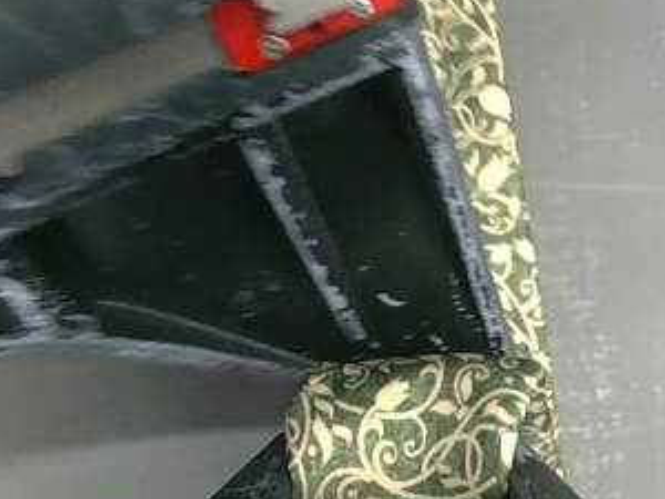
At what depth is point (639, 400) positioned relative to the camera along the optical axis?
167 mm

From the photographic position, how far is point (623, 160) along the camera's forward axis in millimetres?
172

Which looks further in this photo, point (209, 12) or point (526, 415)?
point (526, 415)

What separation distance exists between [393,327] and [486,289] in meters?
0.016

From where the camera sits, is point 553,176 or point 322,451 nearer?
point 322,451

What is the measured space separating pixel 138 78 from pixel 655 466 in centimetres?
12.6

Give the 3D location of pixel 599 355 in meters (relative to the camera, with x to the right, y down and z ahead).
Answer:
(0.053, 0.021, 0.169)

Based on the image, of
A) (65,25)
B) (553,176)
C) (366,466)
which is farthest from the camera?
(553,176)

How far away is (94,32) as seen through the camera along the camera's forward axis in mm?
90

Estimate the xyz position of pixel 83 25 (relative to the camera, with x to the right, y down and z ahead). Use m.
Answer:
(-0.024, -0.022, 0.090)

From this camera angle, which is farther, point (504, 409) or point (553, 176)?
point (553, 176)

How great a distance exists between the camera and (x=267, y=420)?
0.175 meters

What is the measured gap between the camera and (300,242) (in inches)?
5.09

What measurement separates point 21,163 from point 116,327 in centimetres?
3.4

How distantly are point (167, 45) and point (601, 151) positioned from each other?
10.5 cm

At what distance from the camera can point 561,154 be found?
0.173m

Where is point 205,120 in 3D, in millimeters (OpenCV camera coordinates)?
(-14, -14, 98)

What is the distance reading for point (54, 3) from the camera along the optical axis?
0.289ft

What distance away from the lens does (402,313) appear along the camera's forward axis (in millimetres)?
139

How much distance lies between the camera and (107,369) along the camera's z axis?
7.06 inches

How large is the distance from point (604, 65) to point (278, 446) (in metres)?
0.100

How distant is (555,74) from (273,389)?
0.085 meters

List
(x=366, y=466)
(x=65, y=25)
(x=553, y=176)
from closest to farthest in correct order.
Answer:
(x=65, y=25) → (x=366, y=466) → (x=553, y=176)
